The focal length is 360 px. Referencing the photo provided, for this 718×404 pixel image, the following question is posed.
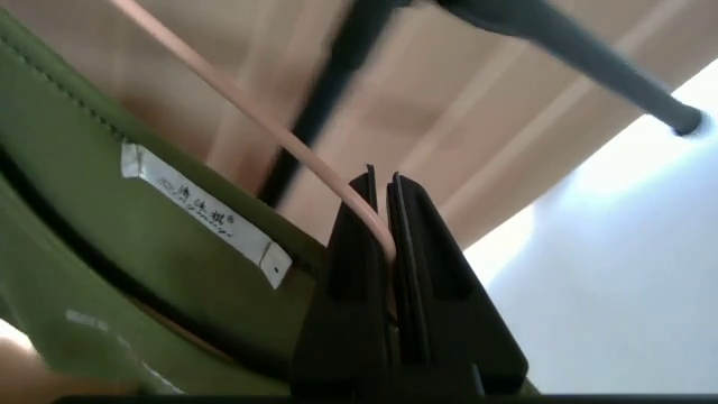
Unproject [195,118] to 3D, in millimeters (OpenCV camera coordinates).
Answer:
(-211, -110, 482)

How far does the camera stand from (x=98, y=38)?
0.343 m

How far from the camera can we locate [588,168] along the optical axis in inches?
29.50

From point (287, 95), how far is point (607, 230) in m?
0.659

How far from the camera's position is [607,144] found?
72.6cm

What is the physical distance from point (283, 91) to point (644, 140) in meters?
0.662

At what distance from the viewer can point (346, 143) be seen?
657mm

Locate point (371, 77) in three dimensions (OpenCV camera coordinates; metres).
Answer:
(0.024, -0.183, 0.540)

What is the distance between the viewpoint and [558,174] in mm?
807

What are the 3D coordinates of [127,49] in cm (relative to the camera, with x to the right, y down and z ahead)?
(-22.9, -15.2, 36.3)

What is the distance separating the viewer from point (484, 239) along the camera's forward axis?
940mm

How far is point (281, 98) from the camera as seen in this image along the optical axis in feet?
1.673

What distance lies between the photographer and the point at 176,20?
1.182 ft

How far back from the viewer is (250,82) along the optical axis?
461 millimetres
